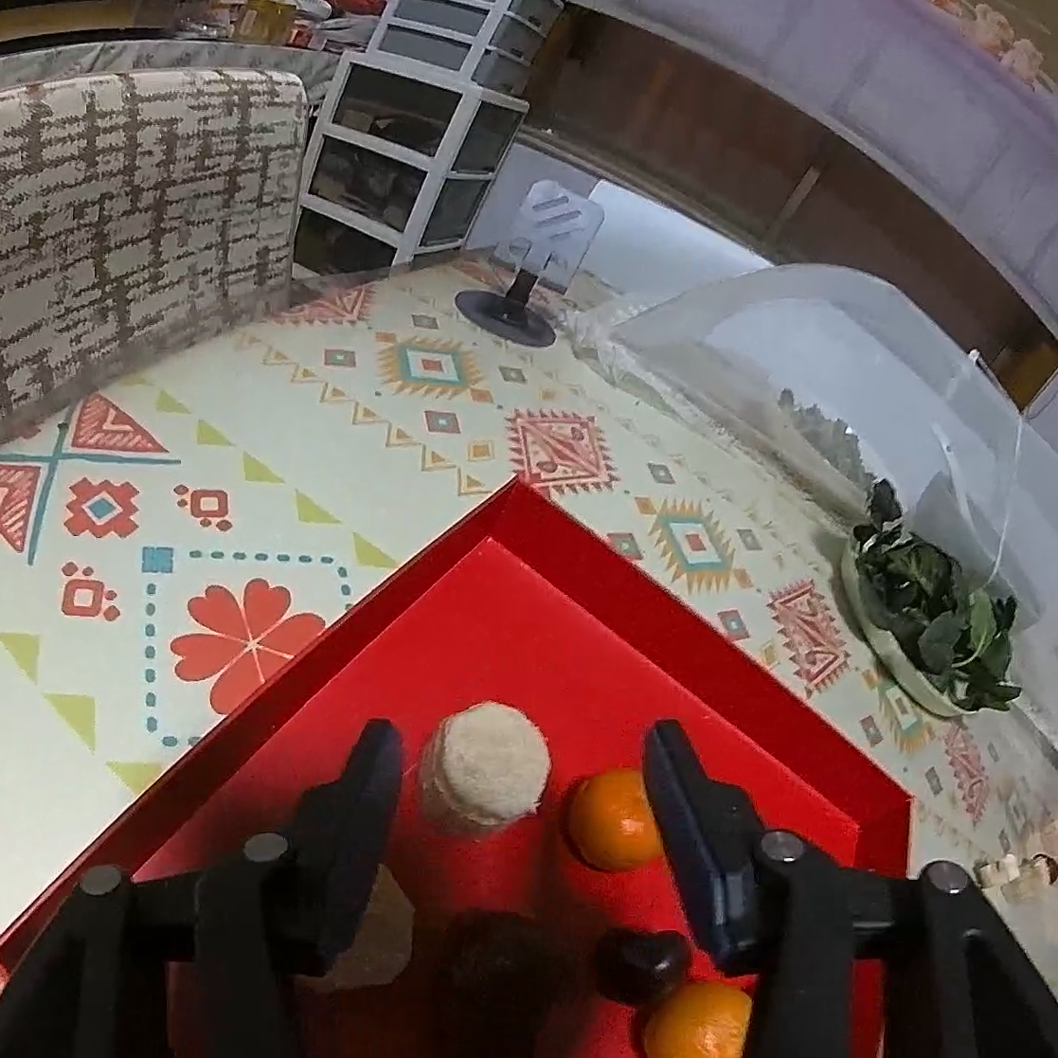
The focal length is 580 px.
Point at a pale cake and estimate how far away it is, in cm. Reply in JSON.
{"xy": [487, 776], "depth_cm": 14.5}
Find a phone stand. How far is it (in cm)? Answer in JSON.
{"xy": [518, 307], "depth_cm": 42.0}
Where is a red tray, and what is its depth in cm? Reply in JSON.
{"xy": [764, 690], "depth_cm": 22.1}
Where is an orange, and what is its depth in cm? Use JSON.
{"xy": [615, 818], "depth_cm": 15.7}
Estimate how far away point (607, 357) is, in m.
0.410
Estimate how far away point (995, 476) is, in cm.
43.4
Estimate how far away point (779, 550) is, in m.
0.363
